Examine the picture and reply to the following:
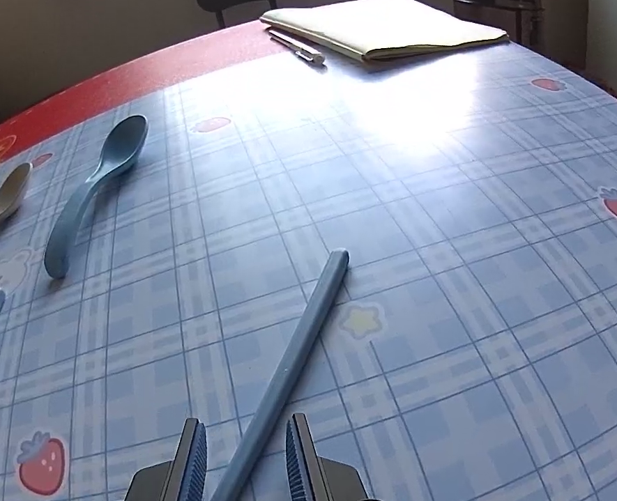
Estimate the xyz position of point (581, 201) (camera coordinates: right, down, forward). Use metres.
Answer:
(0.142, -0.032, 0.191)

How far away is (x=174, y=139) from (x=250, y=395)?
0.220 metres

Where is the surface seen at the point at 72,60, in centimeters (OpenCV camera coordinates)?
(-66.2, -60.5, 106.6)

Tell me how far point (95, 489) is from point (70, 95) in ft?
1.759

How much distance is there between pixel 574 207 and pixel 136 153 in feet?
0.866

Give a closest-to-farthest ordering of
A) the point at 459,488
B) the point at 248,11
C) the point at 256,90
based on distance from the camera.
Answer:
the point at 459,488 < the point at 256,90 < the point at 248,11

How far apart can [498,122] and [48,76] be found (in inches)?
50.47

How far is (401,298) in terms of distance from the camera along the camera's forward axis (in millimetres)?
162

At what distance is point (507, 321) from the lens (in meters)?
0.147

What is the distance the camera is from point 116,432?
0.134 metres

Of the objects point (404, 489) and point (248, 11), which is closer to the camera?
point (404, 489)

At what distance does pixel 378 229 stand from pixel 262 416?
0.099 m

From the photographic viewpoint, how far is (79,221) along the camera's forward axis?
0.216m

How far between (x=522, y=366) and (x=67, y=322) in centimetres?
19.5

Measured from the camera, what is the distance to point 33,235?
0.246 metres

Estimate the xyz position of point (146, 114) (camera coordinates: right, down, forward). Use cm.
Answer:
(-13.8, -12.7, 35.4)

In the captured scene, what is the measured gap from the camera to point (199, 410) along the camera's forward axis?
0.137m

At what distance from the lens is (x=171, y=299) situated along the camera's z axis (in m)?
0.179

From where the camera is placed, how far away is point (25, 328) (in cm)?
18.1

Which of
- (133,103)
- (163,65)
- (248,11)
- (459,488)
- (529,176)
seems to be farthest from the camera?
(248,11)

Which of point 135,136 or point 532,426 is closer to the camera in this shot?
point 532,426

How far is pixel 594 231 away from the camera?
0.572 feet

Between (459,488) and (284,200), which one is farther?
(284,200)
